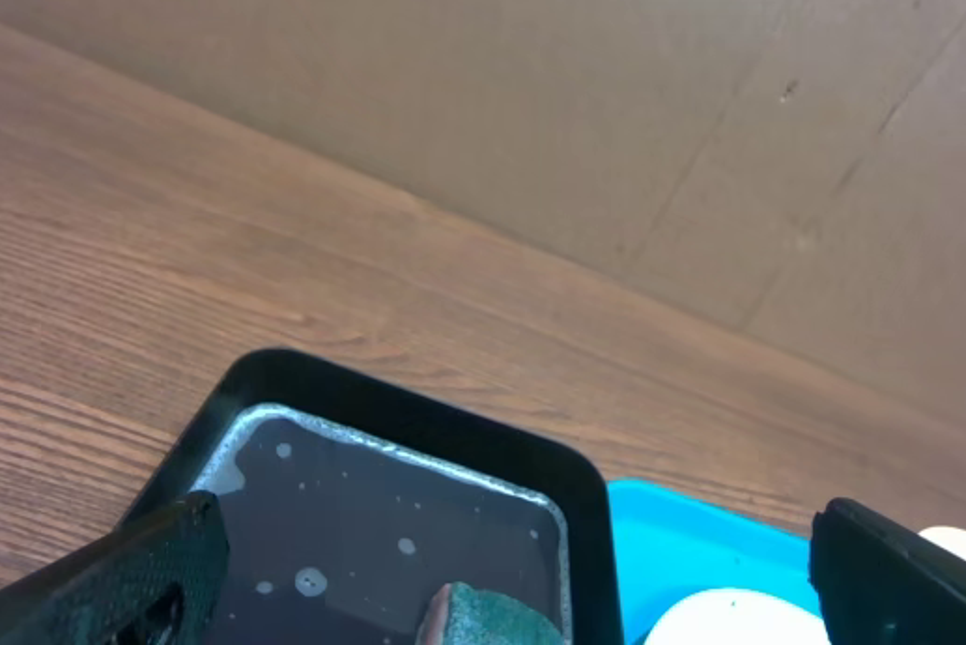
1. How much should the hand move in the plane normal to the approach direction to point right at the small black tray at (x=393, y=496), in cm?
6.1 cm to the left, 13.5 cm down
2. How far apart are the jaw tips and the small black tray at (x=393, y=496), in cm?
21.1 cm
